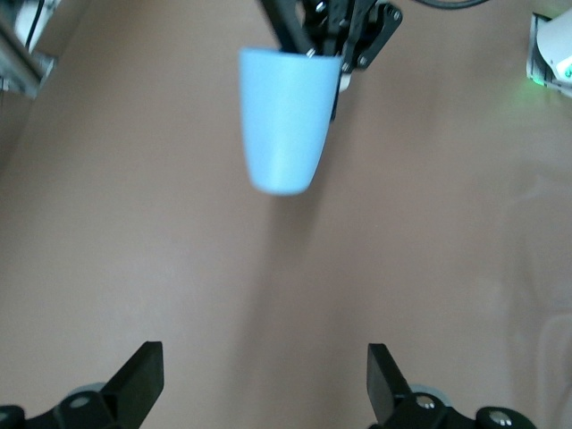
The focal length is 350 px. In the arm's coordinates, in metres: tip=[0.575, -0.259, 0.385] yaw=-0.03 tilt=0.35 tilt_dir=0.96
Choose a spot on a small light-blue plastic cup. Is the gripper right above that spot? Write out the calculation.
Small light-blue plastic cup: pixel (289, 89)
Going straight down, the gripper lands at: (235, 308)
Error right in the image ≈ 0.034 m
Error up in the image ≈ 0.198 m
Image right, in the arm's axes = (cos(yaw), sin(yaw)) = (cos(-0.03), sin(-0.03)) = (1.000, -0.030)
Image up, in the arm's axes = (-sin(yaw), cos(yaw)) = (0.030, 1.000)
Move = error right * image right + error up * image up = 0.034 * (1.000, -0.030) + 0.198 * (0.030, 1.000) = (0.040, 0.197) m
New position = tip + move = (0.575, -0.259) + (0.040, 0.197) = (0.615, -0.062) m
Distance to move = sqrt(0.040^2 + 0.197^2) = 0.201 m
Lined up (within 0.02 m)? 0.201 >= 0.02, so no
